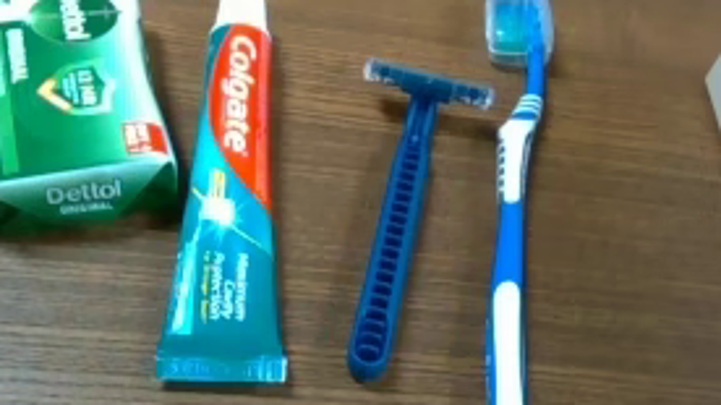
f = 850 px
Prompt: depth from camera for the blue razor at [398, 218]
(in mm) Number only.
Response: 260

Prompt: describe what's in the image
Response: A green Dettol box, a Colgate toothpaste tube, a blue razor and a blue and white toothbrush with a head cover are laid out on a brown wood-grain surface.

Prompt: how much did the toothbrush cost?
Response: Can't tell from the photo

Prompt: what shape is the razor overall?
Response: Like a letter T

Prompt: The spot at pixel [596, 48] is further than the blue toothbrush at [515, 207] by how much in mm? Number only.
Response: 68

Prompt: Find the depth of the green soap box at [56, 111]. (in mm) Number only.
Response: 239

